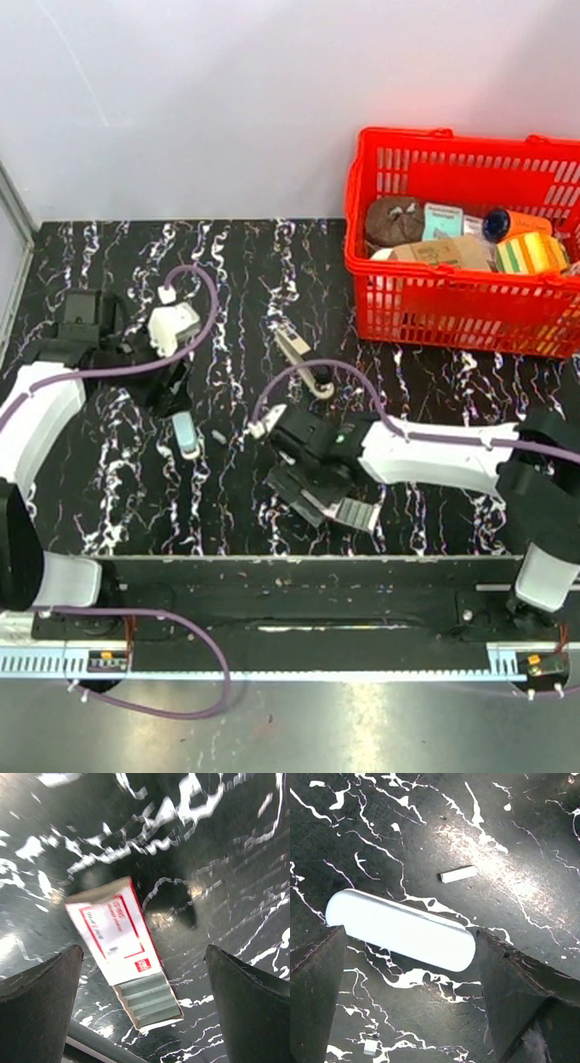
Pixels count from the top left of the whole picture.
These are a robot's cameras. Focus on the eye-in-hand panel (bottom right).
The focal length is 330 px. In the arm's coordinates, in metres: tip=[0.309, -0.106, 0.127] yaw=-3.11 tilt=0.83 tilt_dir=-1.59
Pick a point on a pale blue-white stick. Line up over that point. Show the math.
Pale blue-white stick: pixel (400, 929)
Going straight down, the gripper lands at: (404, 917)
Offset right in the image ≈ -0.002 m
Offset up in the image ≈ -0.008 m
Image right, in the arm's axes = (cos(yaw), sin(yaw)) = (cos(-3.11), sin(-3.11)) = (-1.000, -0.032)
Image up, in the arm's axes = (-sin(yaw), cos(yaw)) = (0.032, -1.000)
Move = offset right × image right + offset up × image up = -0.002 × (-1.000, -0.032) + (-0.008) × (0.032, -1.000) = (0.002, 0.008) m
Goal = tip + move = (0.309, -0.106) + (0.002, 0.008) = (0.311, -0.098) m
Length of the move = √(0.002² + 0.008²) = 0.008 m
Lined up to begin with (within 0.02 m)? 0.008 < 0.02, so yes
